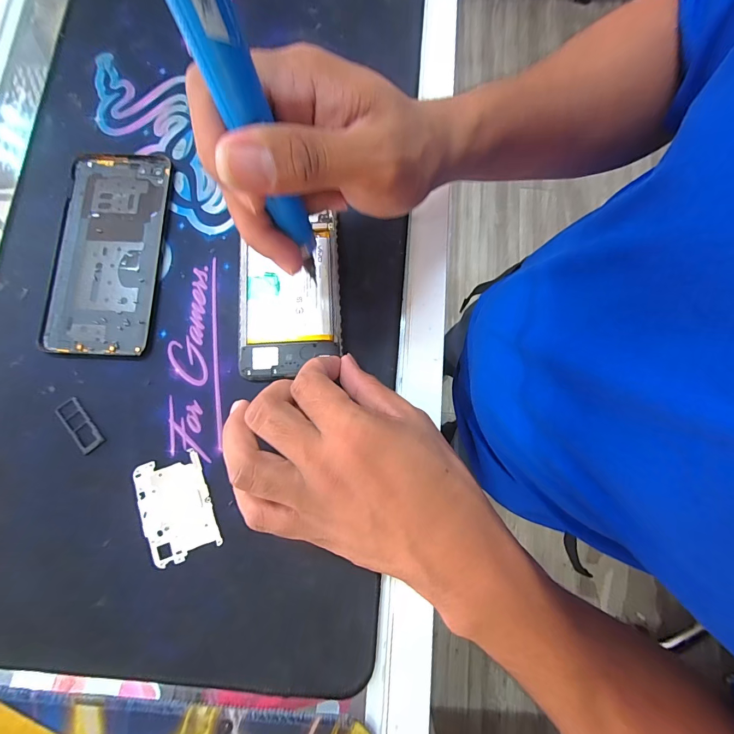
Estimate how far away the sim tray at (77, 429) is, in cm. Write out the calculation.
Opposite edges: (64, 402), (95, 449)
Actual span ≈ 3.8 cm
Apparent span = √((95 - 64)² + (449 - 402)²) = 56 px
Focal length ≈ 380 px
Depth = focal length · actual span / apparent span = 380 · 3.8 / 56 = 25.8 cm
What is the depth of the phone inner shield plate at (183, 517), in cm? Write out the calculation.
Opposite edges: (152, 461), (181, 563)
Actual span ≈ 6.9 cm
Apparent span = √((181 - 152)² + (563 - 461)²) = 106 px
Depth = focal length · actual span / apparent span = 380 · 6.9 / 106 = 24.7 cm
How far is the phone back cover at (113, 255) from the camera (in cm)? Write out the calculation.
Opposite edges: (125, 155), (91, 355)
Actual span ≈ 14.8 cm
Apparent span = √((125 - 91)² + (355 - 155)²) = 203 px
Depth = focal length · actual span / apparent span = 380 · 14.8 / 203 = 27.7 cm
